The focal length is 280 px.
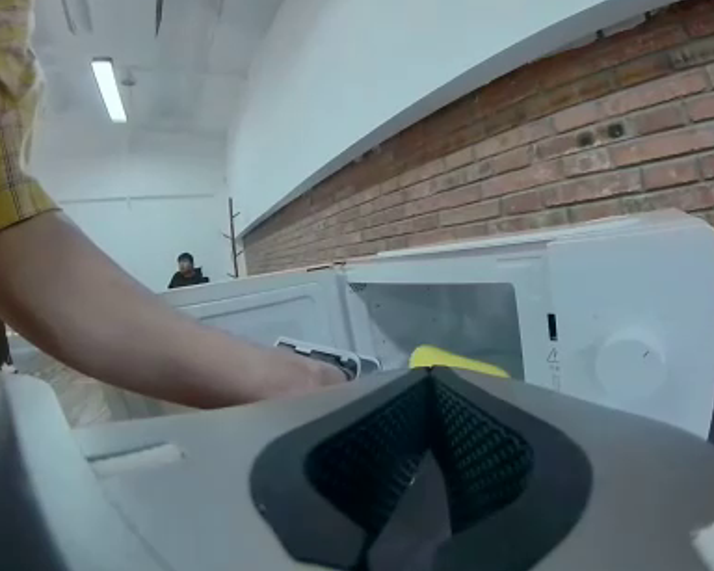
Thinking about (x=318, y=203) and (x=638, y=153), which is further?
(x=318, y=203)

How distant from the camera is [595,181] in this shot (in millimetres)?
437

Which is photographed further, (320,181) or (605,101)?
(320,181)

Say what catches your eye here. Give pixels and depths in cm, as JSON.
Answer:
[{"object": "microwave", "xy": [625, 302], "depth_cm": 10.4}]

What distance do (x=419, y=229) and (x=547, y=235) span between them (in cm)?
81.2

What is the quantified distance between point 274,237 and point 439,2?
7.682 feet

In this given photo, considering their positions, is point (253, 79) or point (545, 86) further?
point (253, 79)

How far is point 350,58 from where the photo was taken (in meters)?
0.926

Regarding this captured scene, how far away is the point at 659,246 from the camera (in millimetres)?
83

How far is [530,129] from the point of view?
1.741ft

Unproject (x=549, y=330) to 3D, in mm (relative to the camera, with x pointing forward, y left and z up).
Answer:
(184, -144, -40)

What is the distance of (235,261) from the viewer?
9.601 feet

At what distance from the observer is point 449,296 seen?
1.897ft

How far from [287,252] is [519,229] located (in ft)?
6.466

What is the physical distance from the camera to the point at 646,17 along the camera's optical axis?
20.2cm

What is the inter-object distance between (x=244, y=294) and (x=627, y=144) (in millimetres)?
757

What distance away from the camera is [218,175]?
401.3 cm

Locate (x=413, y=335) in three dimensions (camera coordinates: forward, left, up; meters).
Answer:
(0.546, -0.107, -0.100)
